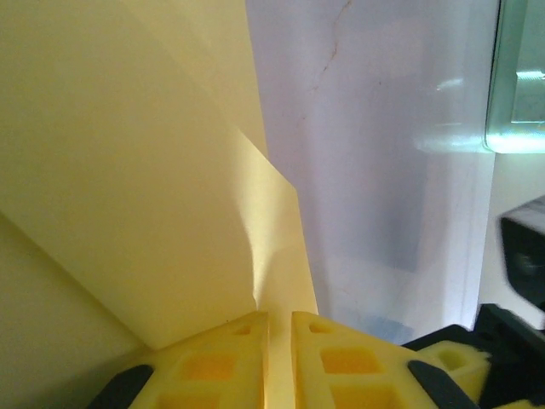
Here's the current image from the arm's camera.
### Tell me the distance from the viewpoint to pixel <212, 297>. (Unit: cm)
8.7 cm

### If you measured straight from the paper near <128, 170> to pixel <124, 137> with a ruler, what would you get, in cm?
0.6 cm

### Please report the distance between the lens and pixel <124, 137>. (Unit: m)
0.064 m

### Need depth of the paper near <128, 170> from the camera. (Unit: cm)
6.5 cm

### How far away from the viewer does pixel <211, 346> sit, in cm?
7.1 cm

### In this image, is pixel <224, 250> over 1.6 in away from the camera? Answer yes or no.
yes

